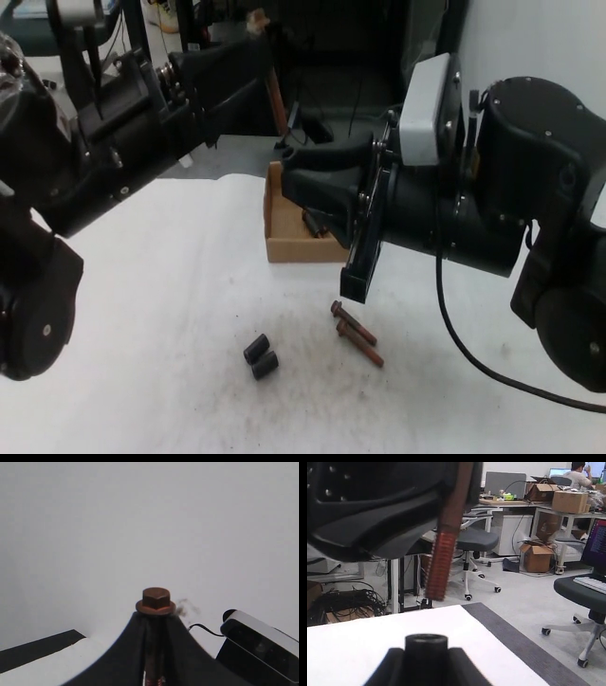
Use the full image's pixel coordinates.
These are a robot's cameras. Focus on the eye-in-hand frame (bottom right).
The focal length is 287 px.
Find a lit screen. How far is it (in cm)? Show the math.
Location: (600, 541)
Opposite edges: (597, 519), (597, 568)
Size in the image = 568 - 519 = 49 px
Actual size ≈ 30.6 cm
Depth = focal length * actual size / size in the image = 287 * 30.6 / 49 = 179.2 cm
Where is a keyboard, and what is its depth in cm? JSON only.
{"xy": [597, 584], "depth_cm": 172.2}
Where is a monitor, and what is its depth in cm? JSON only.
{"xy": [504, 484], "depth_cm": 342.2}
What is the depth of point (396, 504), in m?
0.121
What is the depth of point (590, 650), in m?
1.708
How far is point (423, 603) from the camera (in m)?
2.338
